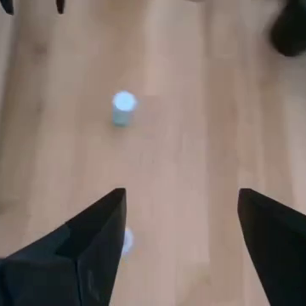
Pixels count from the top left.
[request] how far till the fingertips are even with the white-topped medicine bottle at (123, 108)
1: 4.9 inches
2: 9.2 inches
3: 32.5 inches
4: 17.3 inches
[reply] 2
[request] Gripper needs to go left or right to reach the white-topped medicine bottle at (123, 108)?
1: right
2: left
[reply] 2
